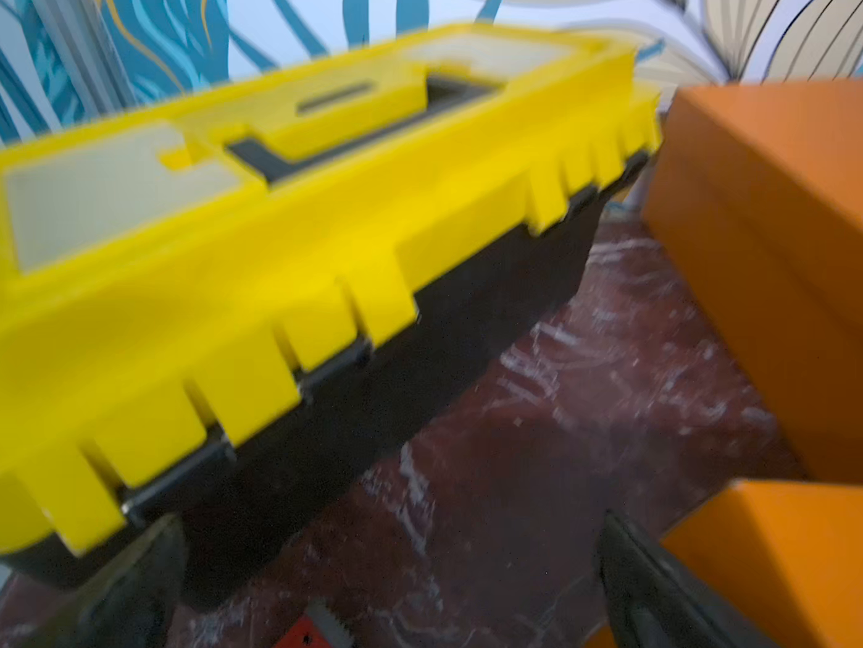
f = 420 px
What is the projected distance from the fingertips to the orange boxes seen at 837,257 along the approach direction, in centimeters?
13.7cm

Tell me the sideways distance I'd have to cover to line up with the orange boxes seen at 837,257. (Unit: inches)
9.1in right

